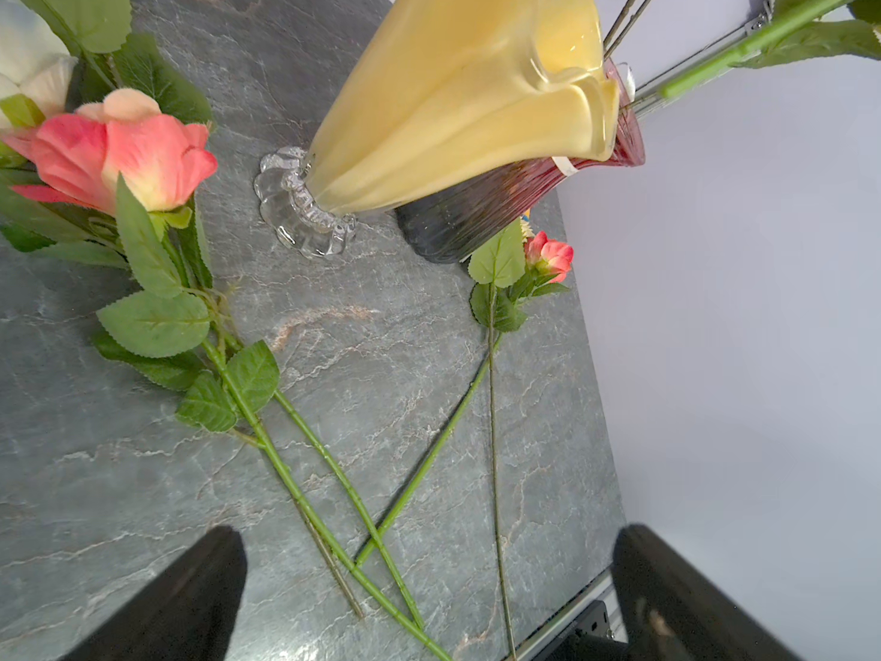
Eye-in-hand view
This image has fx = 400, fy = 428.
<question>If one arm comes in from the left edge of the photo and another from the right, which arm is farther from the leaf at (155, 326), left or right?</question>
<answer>Right</answer>
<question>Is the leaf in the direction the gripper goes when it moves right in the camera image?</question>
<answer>No</answer>
